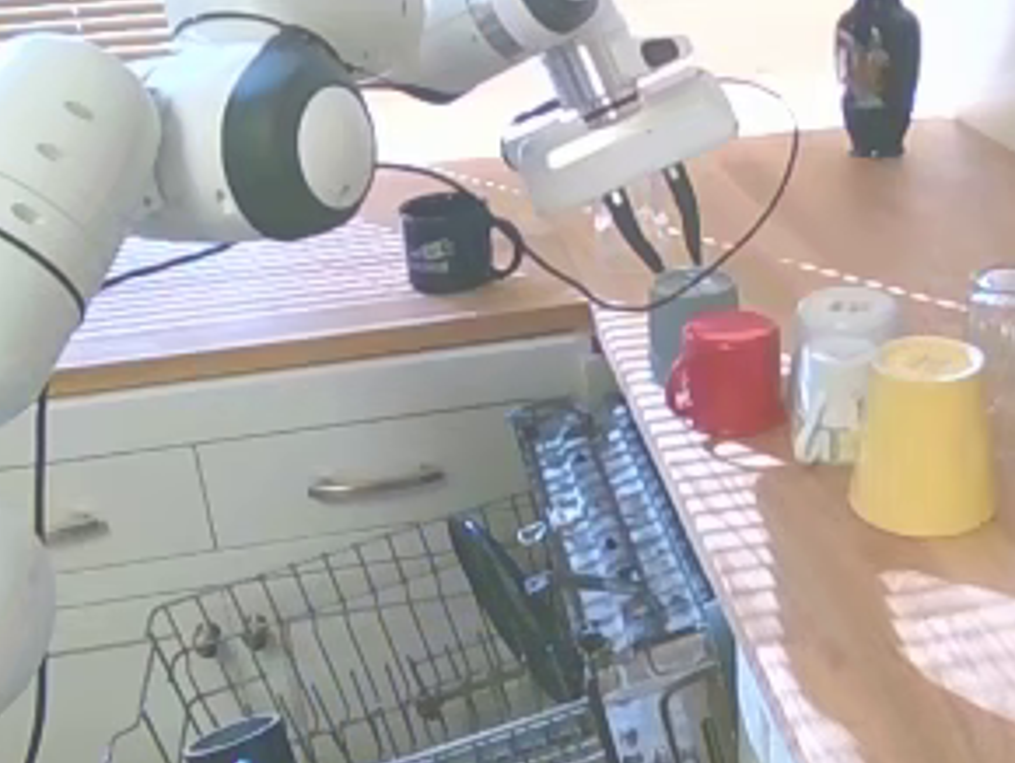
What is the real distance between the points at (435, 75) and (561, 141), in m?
0.13
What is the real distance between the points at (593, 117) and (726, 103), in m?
0.12
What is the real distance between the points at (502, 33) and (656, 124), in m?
0.17
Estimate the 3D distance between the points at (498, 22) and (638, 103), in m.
0.16
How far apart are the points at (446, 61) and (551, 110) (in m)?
0.12
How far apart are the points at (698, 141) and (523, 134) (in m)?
0.16
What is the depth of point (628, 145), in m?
1.20
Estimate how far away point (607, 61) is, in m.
1.16
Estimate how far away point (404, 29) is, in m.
0.90
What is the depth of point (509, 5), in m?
1.07
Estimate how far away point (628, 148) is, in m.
1.20
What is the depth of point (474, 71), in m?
1.12
